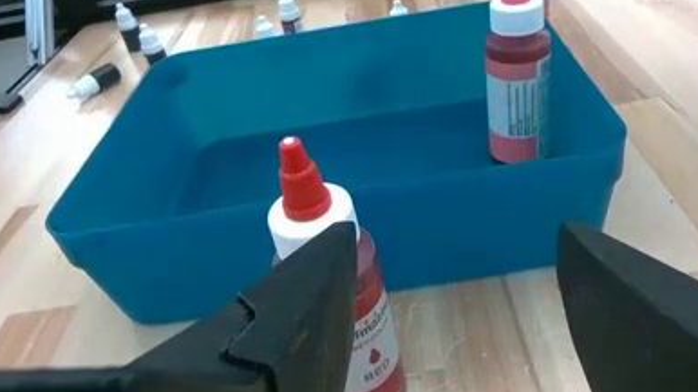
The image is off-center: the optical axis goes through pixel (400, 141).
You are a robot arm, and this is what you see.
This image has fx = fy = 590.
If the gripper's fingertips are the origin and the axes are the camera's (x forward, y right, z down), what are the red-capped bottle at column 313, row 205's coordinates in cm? (6.4, -3.5, 0.0)
